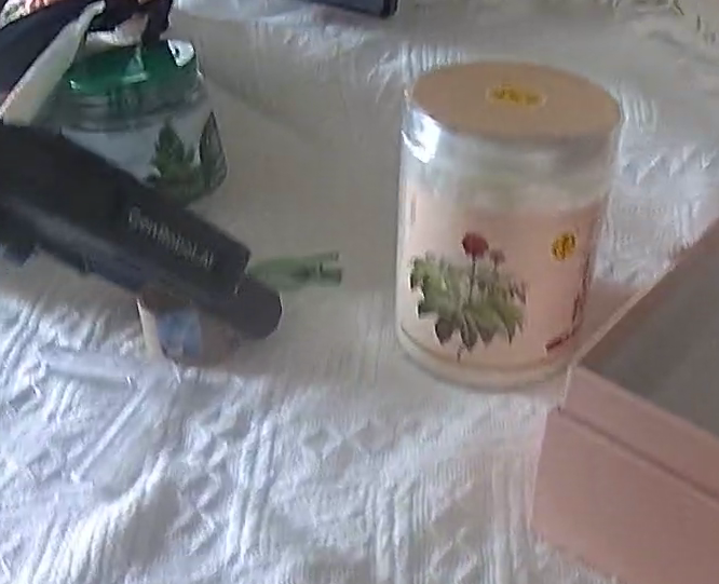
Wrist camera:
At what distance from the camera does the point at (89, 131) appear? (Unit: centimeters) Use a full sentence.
The point at (89, 131) lies at roughly 35.7 cm from the camera.
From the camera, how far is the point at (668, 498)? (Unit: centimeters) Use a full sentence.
In camera coordinates, the point at (668, 498) has a depth of 19.4 cm.
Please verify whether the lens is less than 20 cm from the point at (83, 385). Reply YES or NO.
NO
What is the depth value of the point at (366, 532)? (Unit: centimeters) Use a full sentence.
From where the picture was taken, the point at (366, 532) is about 24.0 cm away.
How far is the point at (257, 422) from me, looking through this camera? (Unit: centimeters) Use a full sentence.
The estimated depth of the point at (257, 422) from the camera is 28.1 cm.
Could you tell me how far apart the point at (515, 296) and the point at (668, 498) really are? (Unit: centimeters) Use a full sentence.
distance from the point at (515, 296) to the point at (668, 498) is roughly 9.6 cm
